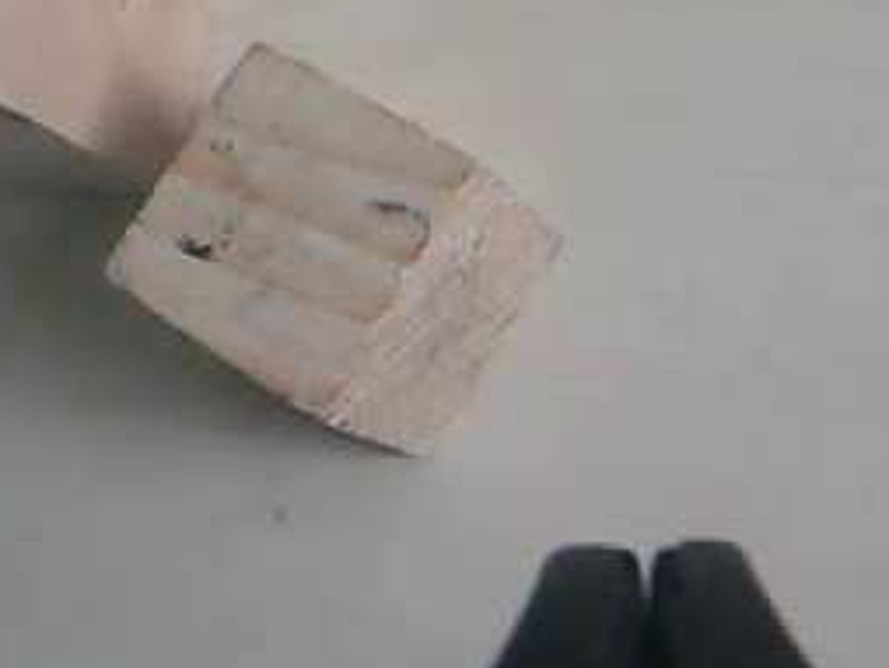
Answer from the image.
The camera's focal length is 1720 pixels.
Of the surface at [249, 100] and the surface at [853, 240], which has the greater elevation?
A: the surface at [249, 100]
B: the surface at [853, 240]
A
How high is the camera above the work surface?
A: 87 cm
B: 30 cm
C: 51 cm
B
